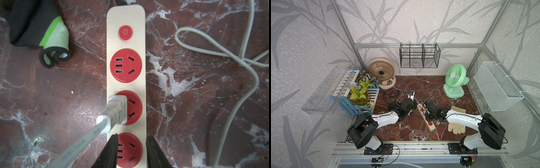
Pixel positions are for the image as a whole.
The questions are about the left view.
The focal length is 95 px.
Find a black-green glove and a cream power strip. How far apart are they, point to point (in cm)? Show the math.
Black-green glove: at (43, 29), depth: about 13.9 cm
Cream power strip: at (125, 17), depth: about 11.0 cm
Gap in the image plane: about 12.2 cm
Depth gap = 13.9 - 11.0 = 2.9 cm
Total distance = sqrt(gap in the image plane^2 + depth gap^2) = sqrt(12.2^2 + 2.9^2) = 12.5 cm
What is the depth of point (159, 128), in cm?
13.3
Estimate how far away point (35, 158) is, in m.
0.15
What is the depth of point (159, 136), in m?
0.13
